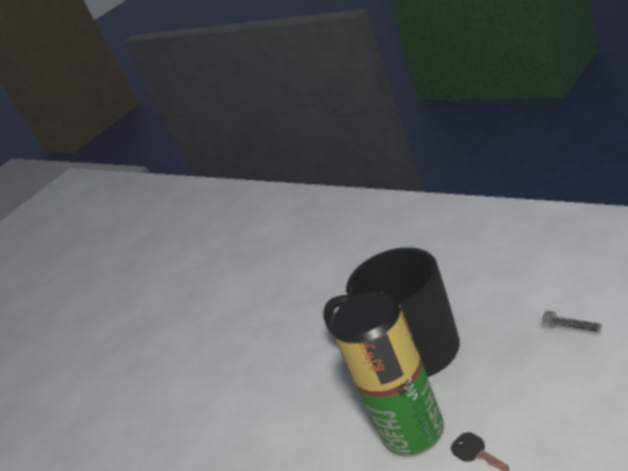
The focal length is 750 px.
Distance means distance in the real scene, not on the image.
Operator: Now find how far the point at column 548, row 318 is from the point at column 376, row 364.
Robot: approximately 19.1 cm
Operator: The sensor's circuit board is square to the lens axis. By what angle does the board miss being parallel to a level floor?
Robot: approximately 59 degrees
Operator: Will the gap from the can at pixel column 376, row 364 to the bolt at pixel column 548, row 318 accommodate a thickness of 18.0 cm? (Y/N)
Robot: N
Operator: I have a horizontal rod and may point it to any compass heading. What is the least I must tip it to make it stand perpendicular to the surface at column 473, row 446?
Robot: approximately 89 degrees
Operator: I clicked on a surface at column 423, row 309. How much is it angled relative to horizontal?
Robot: approximately 89 degrees
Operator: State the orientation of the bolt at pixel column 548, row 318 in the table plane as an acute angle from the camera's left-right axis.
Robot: approximately 36 degrees
